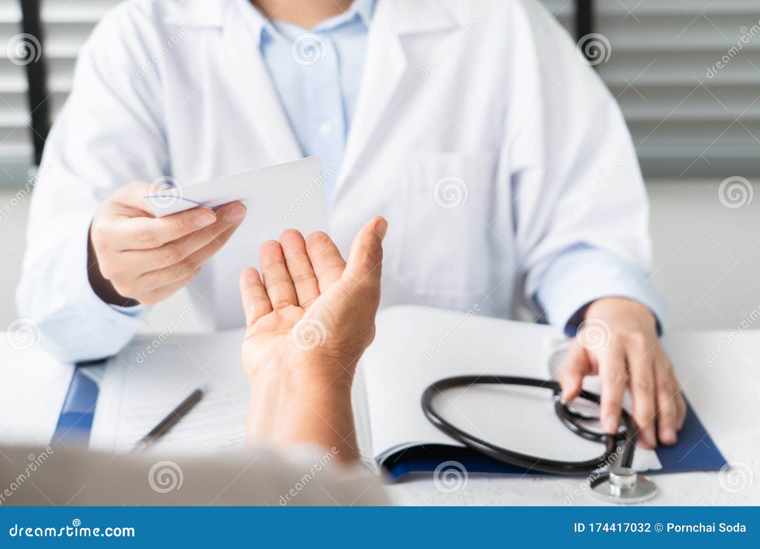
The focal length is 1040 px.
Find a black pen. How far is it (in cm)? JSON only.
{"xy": [169, 420], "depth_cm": 80.7}
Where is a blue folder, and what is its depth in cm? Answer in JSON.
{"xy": [413, 456], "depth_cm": 75.7}
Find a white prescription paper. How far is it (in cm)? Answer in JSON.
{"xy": [239, 188], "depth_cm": 78.8}
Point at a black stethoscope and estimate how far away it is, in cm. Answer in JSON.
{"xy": [574, 421], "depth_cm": 80.4}
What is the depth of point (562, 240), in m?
1.064
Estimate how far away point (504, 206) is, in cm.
114.5
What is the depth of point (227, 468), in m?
0.494
